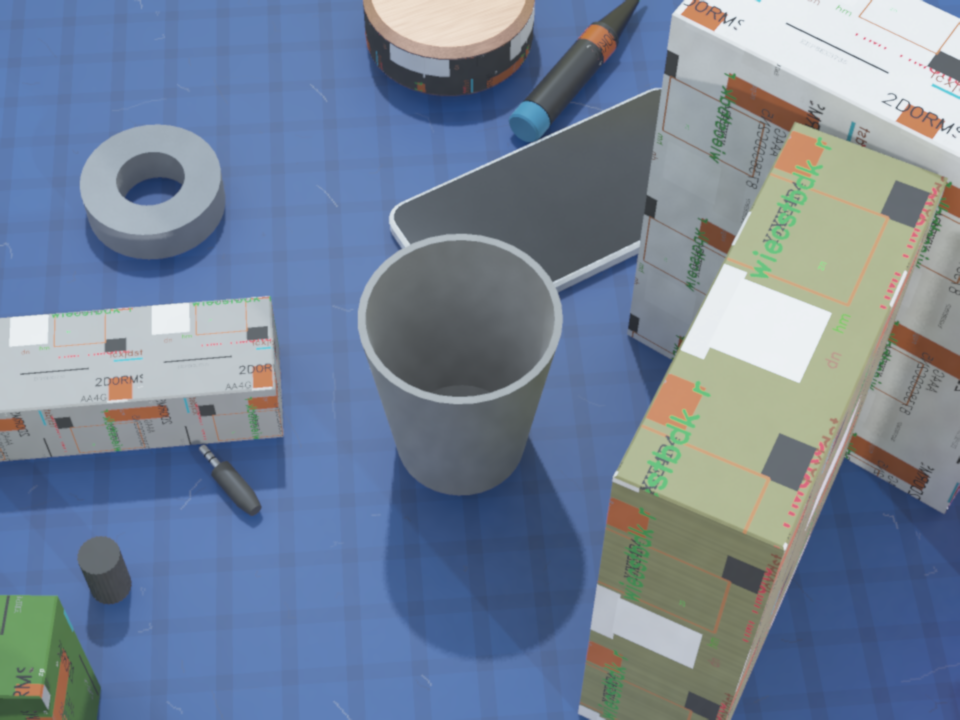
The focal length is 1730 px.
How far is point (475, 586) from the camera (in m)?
0.715
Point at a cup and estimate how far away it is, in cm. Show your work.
Location: (460, 347)
Edges: (378, 390), (561, 329)
Apparent size = √((561 - 378)² + (390 - 329)²) = 193 px
True size ≈ 7.5 cm
Distance = focal length · true size / apparent size = 1730 · 7.5 / 193 = 67.2 cm
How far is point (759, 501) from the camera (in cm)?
51.6
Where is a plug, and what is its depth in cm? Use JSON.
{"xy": [232, 484], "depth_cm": 73.0}
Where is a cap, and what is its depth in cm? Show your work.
Location: (104, 570)
Edges: (85, 578), (124, 562)
Apparent size = √((124 - 85)² + (578 - 562)²) = 42 px
True size ≈ 1.6 cm
Distance = focal length · true size / apparent size = 1730 · 1.6 / 42 = 65.9 cm
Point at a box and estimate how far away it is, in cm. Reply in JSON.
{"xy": [751, 430], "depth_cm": 52.9}
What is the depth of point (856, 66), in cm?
59.6
